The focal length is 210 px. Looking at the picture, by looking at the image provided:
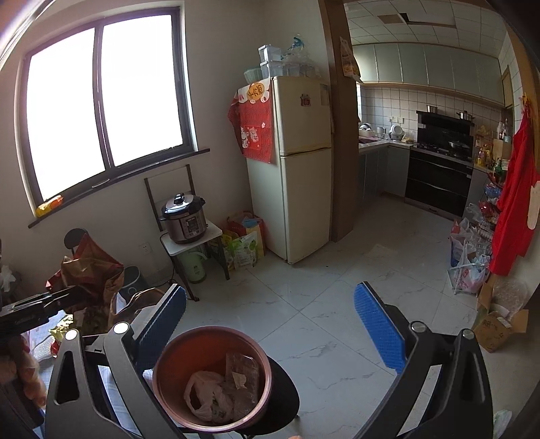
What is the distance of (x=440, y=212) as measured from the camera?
2.05 meters

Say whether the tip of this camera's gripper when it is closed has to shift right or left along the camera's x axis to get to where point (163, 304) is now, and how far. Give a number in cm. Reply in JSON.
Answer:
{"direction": "left", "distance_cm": 5.2}

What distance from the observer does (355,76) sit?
3.879 feet

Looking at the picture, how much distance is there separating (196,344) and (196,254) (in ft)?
3.70

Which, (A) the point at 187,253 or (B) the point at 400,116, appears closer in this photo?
(A) the point at 187,253

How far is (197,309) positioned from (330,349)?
925 mm

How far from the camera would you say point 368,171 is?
2166mm

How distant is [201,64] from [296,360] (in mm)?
2117

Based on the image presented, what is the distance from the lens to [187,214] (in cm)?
118.7

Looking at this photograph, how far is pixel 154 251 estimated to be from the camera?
1.51 metres

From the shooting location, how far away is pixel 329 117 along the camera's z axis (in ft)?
4.35

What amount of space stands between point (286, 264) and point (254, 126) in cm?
109.8

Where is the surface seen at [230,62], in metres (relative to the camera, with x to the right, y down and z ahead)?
(-0.322, -1.343, 1.315)

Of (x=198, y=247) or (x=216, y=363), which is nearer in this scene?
(x=216, y=363)

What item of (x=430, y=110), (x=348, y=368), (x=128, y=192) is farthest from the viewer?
(x=430, y=110)

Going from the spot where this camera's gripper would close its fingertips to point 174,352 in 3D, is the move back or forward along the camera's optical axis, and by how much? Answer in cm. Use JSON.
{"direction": "forward", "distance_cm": 25.8}

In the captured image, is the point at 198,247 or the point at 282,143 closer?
the point at 282,143

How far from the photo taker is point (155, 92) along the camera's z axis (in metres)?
1.21

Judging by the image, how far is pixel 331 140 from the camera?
1429 mm

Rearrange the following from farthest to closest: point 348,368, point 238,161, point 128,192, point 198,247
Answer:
point 238,161, point 198,247, point 128,192, point 348,368

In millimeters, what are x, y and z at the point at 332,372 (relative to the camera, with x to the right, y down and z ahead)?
(335, 780, 856)

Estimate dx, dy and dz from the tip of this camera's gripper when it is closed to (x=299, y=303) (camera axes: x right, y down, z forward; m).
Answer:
(0.204, 0.493, 1.199)

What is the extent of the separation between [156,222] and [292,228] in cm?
104.5

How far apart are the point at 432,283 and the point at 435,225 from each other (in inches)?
42.73

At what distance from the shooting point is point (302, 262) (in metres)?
1.69

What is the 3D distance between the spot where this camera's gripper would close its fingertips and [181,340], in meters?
0.42

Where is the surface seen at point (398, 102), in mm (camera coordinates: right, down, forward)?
(1992, -1879, 2310)
